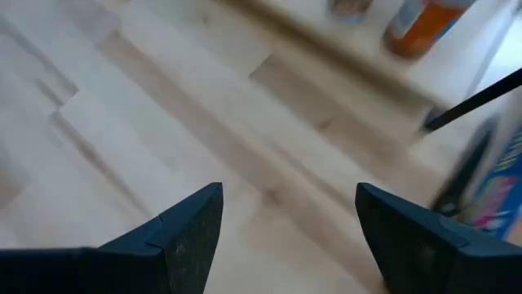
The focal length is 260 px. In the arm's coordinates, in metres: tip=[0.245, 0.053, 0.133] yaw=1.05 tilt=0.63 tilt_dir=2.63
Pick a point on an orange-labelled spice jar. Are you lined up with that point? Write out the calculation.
Orange-labelled spice jar: pixel (426, 17)
Where the gripper would land if it went straight down: (278, 209)
Offset right in the picture ≈ 0.113 m
Offset up in the picture ≈ 0.139 m
Picture right, in the arm's axes = (cos(yaw), sin(yaw)) = (cos(1.05), sin(1.05)) = (0.498, 0.867)
Picture up, in the arm's axes = (-sin(yaw), cos(yaw)) = (-0.867, 0.498)
Move = offset right * picture right + offset up * picture up = 0.113 * (0.498, 0.867) + 0.139 * (-0.867, 0.498) = (-0.064, 0.167) m
Goal = tip + move = (0.245, 0.053) + (-0.064, 0.167) = (0.181, 0.220) m
Distance to move = sqrt((-0.064)^2 + 0.167^2) = 0.179 m
Lined up (within 0.02 m)? 0.179 >= 0.02, so no
